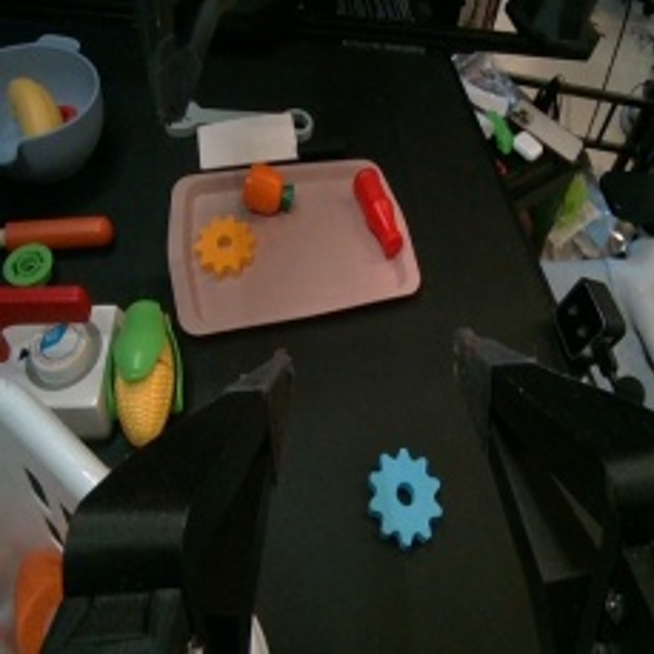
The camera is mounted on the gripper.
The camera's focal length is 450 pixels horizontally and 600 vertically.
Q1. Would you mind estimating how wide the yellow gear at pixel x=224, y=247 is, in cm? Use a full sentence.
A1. A grasp on the yellow gear at pixel x=224, y=247 requires a jaw opening of about 5.4 centimetres.

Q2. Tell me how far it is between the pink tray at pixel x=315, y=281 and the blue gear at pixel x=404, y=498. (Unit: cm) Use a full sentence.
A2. The pink tray and the blue gear at pixel x=404, y=498 sit about 17.2 centimetres from each other.

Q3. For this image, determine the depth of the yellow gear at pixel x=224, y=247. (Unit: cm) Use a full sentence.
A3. In this image, the depth of the yellow gear at pixel x=224, y=247 is roughly 42.7 centimetres.

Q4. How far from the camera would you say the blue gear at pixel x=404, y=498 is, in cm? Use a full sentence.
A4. In camera coordinates, the blue gear at pixel x=404, y=498 has a depth of 32.9 centimetres.

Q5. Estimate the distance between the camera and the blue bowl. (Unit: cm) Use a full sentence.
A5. Looking through the camera, the blue bowl is about 41.8 centimetres away.

